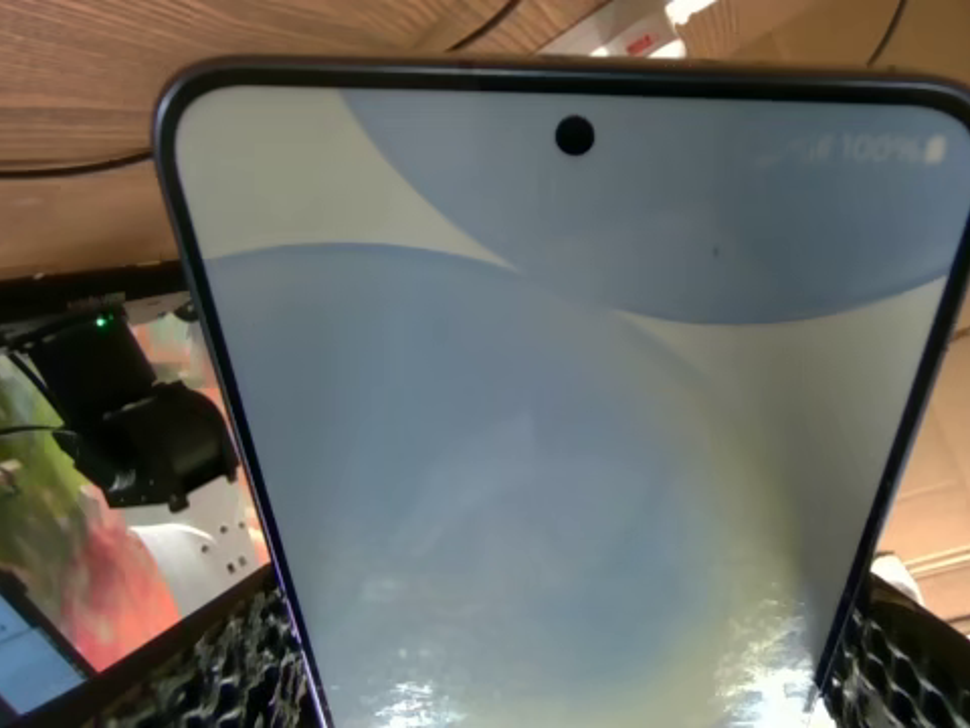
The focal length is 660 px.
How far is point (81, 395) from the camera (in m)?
0.435
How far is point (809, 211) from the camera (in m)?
0.060
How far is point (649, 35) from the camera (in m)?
0.447
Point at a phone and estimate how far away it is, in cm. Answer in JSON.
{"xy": [580, 280], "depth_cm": 6.4}
